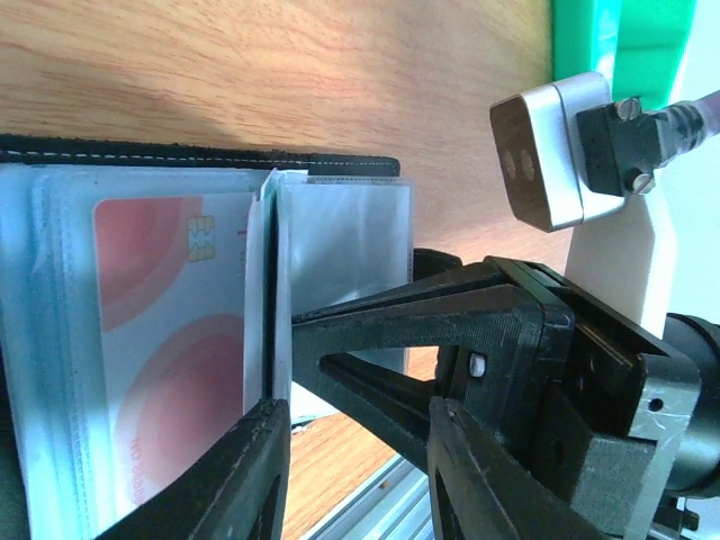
**Question:** What distance separates the spot at (314, 506) from the camera?
**Answer:** About 197 millimetres

**Question:** What distance separates the spot at (572, 91) from the camera?
**Answer:** About 114 millimetres

**Question:** What distance separates the spot at (209, 386) from the camera?
**Answer:** About 121 millimetres

**Question:** What distance separates the spot at (362, 227) from the camera?
**Answer:** About 166 millimetres

**Question:** What distance separates the spot at (651, 488) from the camera?
**Answer:** About 101 millimetres

**Question:** What distance separates the spot at (104, 456) from the camera?
**Answer:** About 97 millimetres

**Question:** What's the camera's distance to the spot at (603, 210)?
**Answer:** About 121 millimetres

**Question:** How far would I have to move to get from the spot at (104, 456) to the spot at (651, 488) in a straight line?
**Answer:** About 125 millimetres

